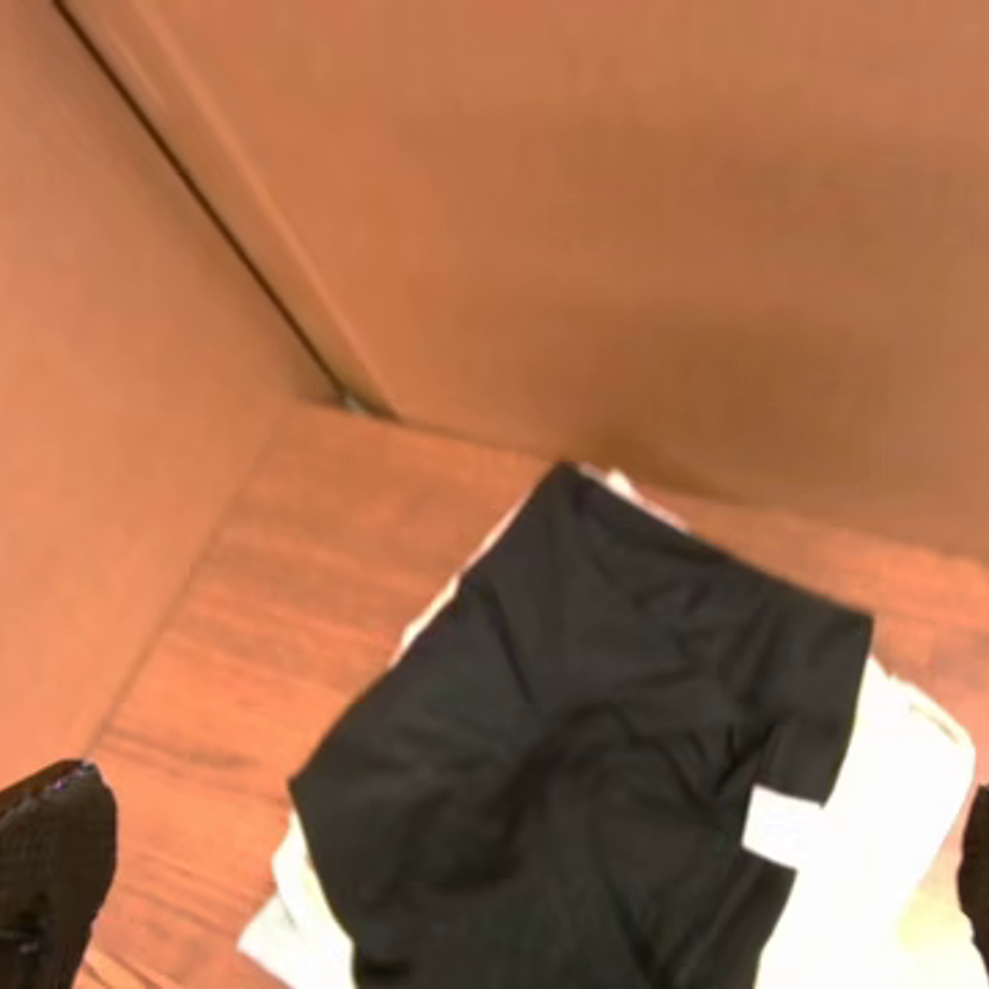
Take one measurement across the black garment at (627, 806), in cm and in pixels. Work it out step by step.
Real size ≈ 21.2 cm
Edges: (380, 682), (788, 887)
Size in pixels = √((788 − 380)² + (887 − 682)²) = 457 px
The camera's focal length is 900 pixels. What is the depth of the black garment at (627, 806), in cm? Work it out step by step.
Depth = focal length × real size ÷ size in pixels = 900 × 21.2 ÷ 457 = 41.8 cm
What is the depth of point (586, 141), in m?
0.34
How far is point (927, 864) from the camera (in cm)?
42.7
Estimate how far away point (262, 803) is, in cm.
52.8
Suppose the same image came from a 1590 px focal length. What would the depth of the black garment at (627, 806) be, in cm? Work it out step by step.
Depth = focal length × real size ÷ size in pixels = 1590 × 21.2 ÷ 457 = 73.8 cm
